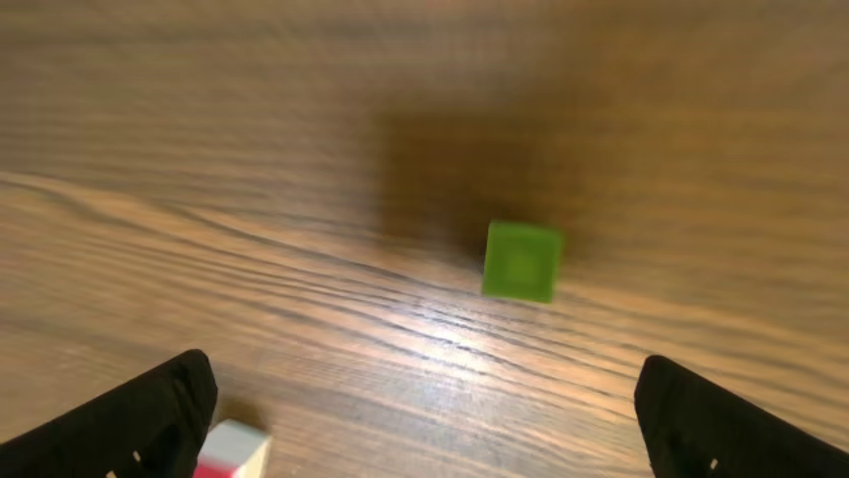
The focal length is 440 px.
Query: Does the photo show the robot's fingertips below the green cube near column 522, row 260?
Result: yes
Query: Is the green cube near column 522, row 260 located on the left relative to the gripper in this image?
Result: no
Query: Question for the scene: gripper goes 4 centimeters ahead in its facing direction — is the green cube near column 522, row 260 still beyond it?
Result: yes
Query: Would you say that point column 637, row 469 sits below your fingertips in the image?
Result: yes
